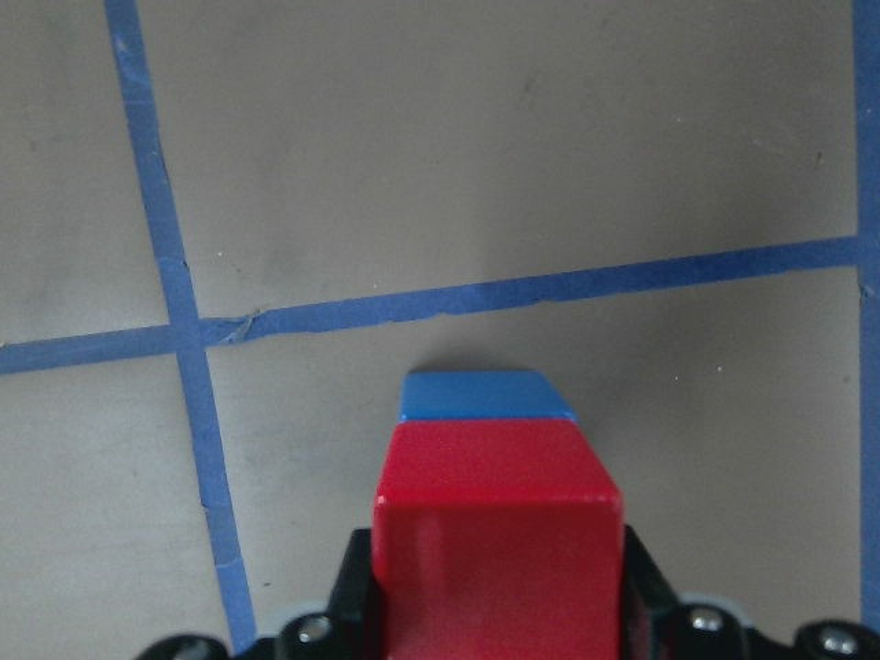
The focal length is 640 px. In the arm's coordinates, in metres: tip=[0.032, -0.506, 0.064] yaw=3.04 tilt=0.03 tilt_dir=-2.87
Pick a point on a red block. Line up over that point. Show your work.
Red block: pixel (499, 514)
Spot straight below the gripper: (489, 560)
Offset right in the image ≈ 0.000 m
Offset up in the image ≈ 0.023 m
Image right, in the arm's axes = (cos(yaw), sin(yaw)) = (cos(3.04), sin(3.04)) = (-0.995, 0.101)
Image up, in the arm's axes = (-sin(yaw), cos(yaw)) = (-0.101, -0.995)
Move = offset right * image right + offset up * image up = 0.000 * (-0.995, 0.101) + 0.023 * (-0.101, -0.995) = (-0.002, -0.023) m
Goal = tip + move = (0.032, -0.506) + (-0.002, -0.023) = (0.030, -0.529) m
Length of the move = sqrt((-0.002)^2 + (-0.023)^2) = 0.023 m
Already lined up (within 0.02 m)? 0.023 >= 0.02, so no
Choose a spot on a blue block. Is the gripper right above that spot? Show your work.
Blue block: pixel (435, 395)
Spot straight below the gripper: (489, 560)
Offset right in the image ≈ -0.013 m
Offset up in the image ≈ 0.035 m
Image right, in the arm's axes = (cos(yaw), sin(yaw)) = (cos(3.04), sin(3.04)) = (-0.995, 0.101)
Image up, in the arm's axes = (-sin(yaw), cos(yaw)) = (-0.101, -0.995)
Move = offset right * image right + offset up * image up = -0.013 * (-0.995, 0.101) + 0.035 * (-0.101, -0.995) = (0.009, -0.036) m
Goal = tip + move = (0.032, -0.506) + (0.009, -0.036) = (0.041, -0.542) m
Length of the move = sqrt(0.009^2 + (-0.036)^2) = 0.037 m
Lined up (within 0.02 m)? 0.037 >= 0.02, so no
